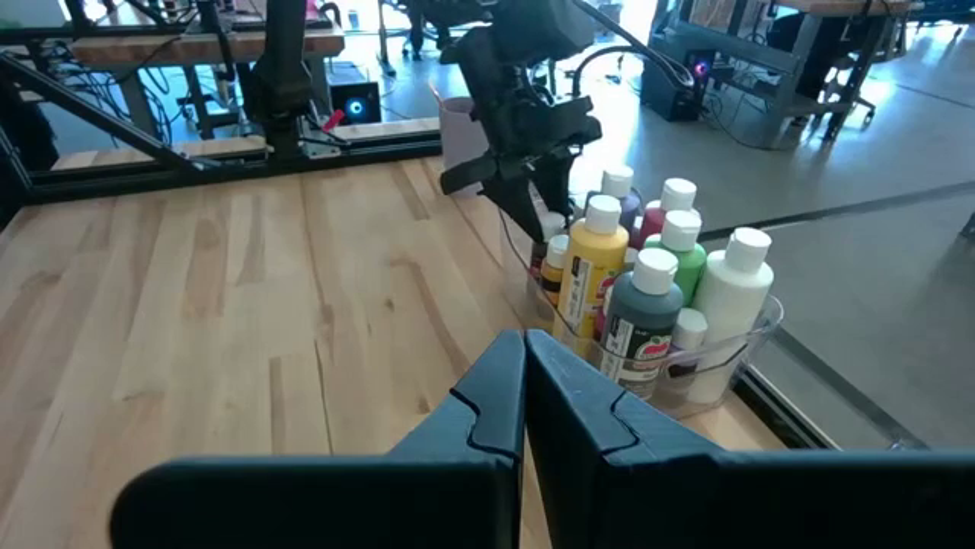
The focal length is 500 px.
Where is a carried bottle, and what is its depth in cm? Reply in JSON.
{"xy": [648, 298], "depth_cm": 34.1}
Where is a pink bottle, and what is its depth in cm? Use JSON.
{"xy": [678, 192], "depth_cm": 41.9}
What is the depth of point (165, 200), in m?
0.71
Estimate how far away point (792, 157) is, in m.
2.98
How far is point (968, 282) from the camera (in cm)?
199.6
